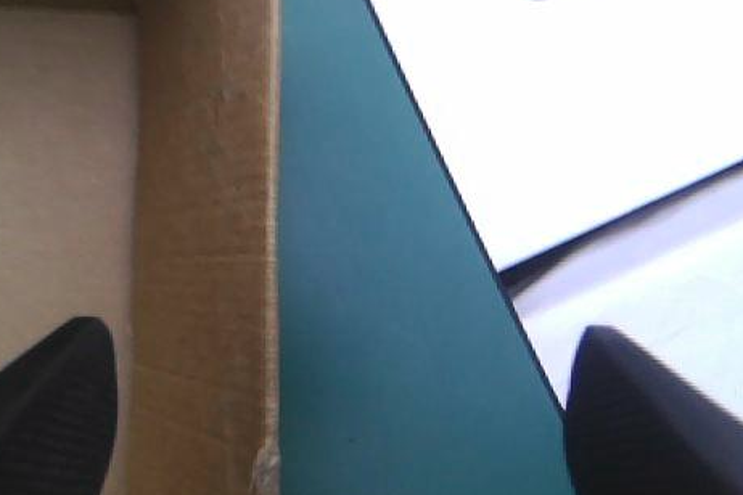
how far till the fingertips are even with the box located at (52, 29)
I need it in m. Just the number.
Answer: 0.166
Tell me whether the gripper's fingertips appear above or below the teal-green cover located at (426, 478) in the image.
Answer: above
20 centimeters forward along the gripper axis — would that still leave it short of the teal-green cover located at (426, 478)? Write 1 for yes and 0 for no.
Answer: 0
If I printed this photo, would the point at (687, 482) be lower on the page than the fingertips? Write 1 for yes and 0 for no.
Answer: 1
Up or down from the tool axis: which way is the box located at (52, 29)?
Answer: up
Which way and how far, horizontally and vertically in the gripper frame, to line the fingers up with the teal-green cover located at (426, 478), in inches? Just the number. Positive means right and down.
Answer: [1.2, 5.0]
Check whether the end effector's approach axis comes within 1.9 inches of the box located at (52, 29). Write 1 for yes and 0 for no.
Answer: 0
